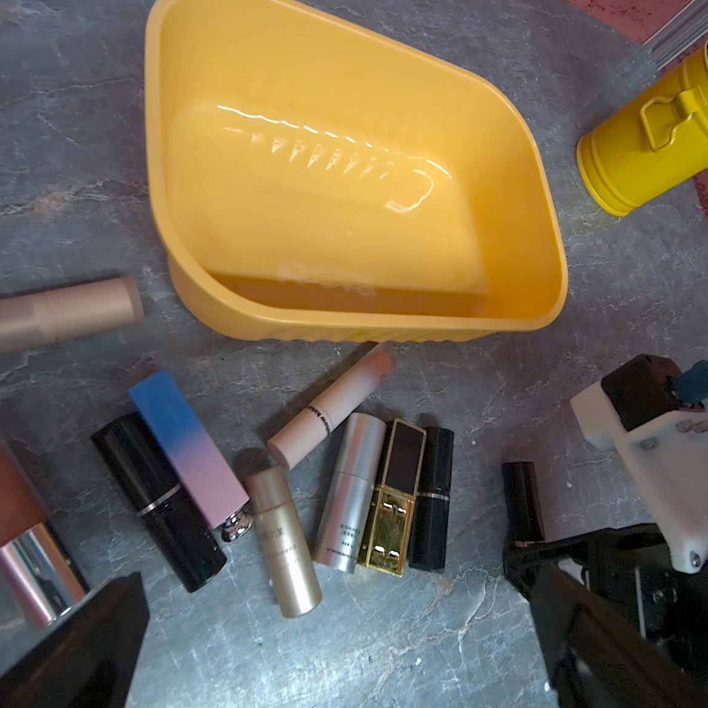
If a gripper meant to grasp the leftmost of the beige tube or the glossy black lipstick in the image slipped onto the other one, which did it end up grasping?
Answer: The glossy black lipstick
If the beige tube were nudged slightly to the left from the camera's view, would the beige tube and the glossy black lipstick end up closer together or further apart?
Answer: Further apart
